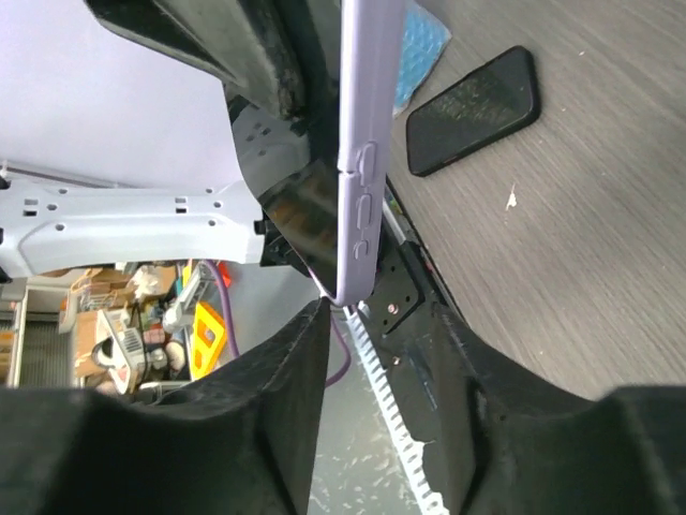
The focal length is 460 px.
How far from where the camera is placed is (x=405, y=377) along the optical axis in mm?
459

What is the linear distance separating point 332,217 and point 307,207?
1.5cm

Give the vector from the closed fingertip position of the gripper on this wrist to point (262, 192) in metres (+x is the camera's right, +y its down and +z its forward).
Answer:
(-0.039, -0.039, 0.011)

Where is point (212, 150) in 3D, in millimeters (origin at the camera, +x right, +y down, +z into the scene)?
(-200, -166, 744)

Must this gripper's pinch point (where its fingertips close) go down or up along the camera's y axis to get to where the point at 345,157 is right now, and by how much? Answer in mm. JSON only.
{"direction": "up", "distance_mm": 38}

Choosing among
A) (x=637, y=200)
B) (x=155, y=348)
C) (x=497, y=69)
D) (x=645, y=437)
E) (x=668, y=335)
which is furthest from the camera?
(x=155, y=348)

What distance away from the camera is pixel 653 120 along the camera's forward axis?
301mm

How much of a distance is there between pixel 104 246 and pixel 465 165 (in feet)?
1.05

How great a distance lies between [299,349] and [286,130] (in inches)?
2.52

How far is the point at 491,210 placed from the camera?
0.41 meters

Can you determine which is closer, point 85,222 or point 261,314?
point 85,222

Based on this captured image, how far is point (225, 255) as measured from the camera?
16.69 inches

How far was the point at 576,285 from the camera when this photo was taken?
332 mm

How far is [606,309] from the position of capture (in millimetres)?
312

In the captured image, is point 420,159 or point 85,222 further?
point 420,159

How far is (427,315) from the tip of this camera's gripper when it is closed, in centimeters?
31.0

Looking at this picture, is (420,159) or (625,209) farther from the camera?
(420,159)

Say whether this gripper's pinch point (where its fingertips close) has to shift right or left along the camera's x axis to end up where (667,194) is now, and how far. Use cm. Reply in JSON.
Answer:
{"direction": "right", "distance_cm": 20.5}

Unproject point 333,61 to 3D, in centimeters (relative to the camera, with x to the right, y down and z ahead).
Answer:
(-0.2, -3.8, 8.9)

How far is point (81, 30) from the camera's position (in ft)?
1.86

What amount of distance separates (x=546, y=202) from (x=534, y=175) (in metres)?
0.03

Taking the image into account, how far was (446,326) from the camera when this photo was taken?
0.379 feet

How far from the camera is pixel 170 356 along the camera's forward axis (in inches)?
109.53

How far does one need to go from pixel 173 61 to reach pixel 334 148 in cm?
61.0

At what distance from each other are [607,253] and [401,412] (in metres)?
0.25

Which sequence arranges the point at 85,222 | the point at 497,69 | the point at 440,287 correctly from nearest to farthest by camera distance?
the point at 85,222 → the point at 497,69 → the point at 440,287

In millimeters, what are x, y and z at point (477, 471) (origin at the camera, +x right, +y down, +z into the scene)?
(20, 33, 68)
